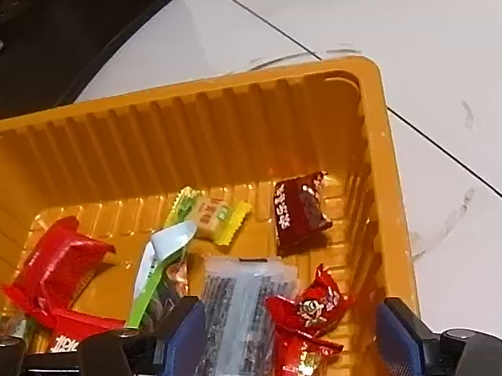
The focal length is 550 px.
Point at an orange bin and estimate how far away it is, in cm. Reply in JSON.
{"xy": [111, 162], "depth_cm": 33.6}
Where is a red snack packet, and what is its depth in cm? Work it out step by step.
Pixel: (301, 218)
Endpoints: (275, 217), (321, 209)
Span in pixels = sqrt((321 - 275)**2 + (217 - 209)**2) = 47 px
Physical span ~ 2.7 cm
Depth = focal length * physical span / span in pixels = 550 * 2.7 / 47 = 31.6 cm
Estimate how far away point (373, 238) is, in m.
0.23
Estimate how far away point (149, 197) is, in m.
0.35
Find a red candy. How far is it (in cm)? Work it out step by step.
Pixel: (322, 304)
Endpoints: (279, 326), (338, 289)
Span in pixels = sqrt((338 - 279)**2 + (326 - 289)**2) = 70 px
Physical span ~ 3.4 cm
Depth = focal length * physical span / span in pixels = 550 * 3.4 / 70 = 26.7 cm
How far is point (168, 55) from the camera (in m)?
0.46
